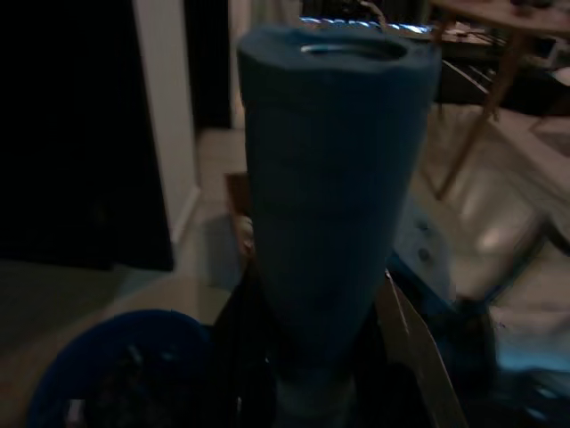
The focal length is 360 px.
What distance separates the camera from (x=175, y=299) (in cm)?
88.3

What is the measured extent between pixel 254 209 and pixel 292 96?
2.0 centimetres

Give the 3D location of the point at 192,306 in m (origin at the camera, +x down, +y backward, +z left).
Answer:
(0.223, -0.872, 0.226)

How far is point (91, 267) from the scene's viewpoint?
886 millimetres

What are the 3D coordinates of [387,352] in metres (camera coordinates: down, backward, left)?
(0.025, -0.065, -0.018)

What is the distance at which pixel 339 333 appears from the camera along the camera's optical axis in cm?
7.0

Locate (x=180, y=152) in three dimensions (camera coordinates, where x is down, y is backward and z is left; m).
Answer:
(-0.163, -0.959, 0.282)

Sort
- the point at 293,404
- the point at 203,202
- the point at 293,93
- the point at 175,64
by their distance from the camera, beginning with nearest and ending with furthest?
the point at 293,93, the point at 293,404, the point at 175,64, the point at 203,202

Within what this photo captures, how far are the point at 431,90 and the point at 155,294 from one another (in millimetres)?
925

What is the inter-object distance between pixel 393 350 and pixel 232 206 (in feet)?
3.435

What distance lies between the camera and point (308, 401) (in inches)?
3.16

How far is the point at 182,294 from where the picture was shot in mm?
897

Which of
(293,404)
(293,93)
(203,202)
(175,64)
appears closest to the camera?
(293,93)

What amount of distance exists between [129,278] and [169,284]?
105 mm

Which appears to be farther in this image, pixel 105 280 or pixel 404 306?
pixel 105 280

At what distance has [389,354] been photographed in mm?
65

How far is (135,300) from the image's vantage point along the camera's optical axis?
2.859 ft

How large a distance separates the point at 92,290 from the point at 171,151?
392mm

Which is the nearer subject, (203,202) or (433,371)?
(433,371)

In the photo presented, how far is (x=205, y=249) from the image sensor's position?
3.437ft

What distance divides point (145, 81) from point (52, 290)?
558 millimetres

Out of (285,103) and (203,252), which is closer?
(285,103)

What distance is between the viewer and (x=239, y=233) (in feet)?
3.378
